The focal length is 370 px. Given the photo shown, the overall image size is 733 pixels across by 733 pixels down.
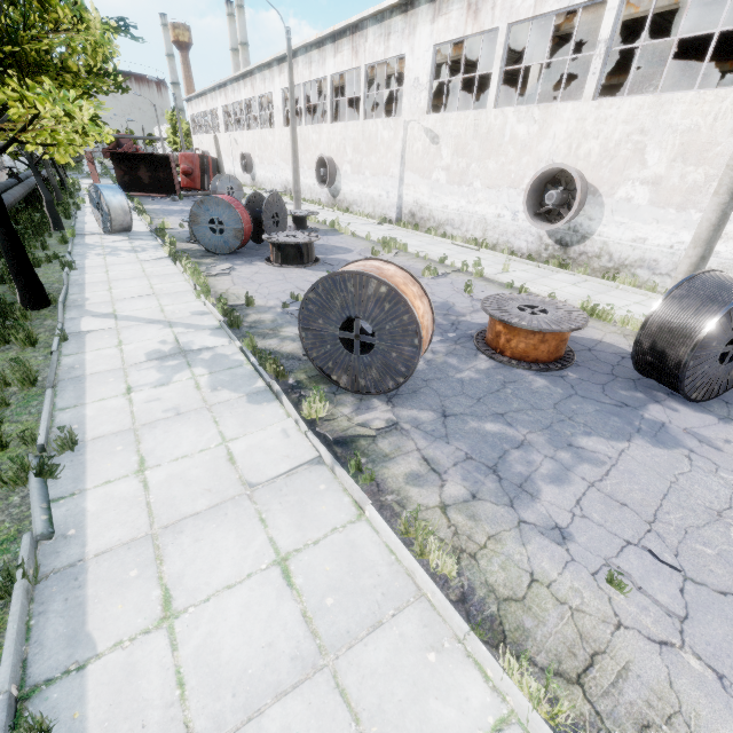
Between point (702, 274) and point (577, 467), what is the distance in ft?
13.3

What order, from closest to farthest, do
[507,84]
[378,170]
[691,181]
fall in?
1. [691,181]
2. [378,170]
3. [507,84]

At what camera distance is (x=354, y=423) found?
5.49m

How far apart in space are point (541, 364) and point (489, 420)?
7.73 feet

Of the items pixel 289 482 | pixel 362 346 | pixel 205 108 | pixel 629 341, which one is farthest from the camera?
pixel 205 108

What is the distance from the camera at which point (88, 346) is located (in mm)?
7352

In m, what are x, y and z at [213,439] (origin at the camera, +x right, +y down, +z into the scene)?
(-2.14, 1.02, 5.12)

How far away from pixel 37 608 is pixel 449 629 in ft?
11.7

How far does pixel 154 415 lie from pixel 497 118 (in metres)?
16.7

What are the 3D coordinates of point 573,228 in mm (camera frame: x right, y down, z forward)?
(7650, -5107, 13562)

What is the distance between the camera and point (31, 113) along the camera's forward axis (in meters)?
7.96

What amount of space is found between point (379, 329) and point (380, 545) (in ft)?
9.71

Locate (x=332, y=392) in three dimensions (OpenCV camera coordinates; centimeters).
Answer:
(-58, 44, 625)

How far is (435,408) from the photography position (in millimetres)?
5953

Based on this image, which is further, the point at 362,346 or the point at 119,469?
the point at 362,346

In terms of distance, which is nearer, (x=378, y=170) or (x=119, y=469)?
(x=119, y=469)

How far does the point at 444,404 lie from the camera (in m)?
6.05

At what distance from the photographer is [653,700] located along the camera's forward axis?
9.13ft

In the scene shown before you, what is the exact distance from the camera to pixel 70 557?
3.58 meters

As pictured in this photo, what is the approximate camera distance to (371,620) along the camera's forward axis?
10.5ft

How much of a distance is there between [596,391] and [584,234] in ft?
30.5

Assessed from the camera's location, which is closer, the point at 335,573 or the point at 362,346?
the point at 335,573

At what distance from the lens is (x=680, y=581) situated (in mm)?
3598
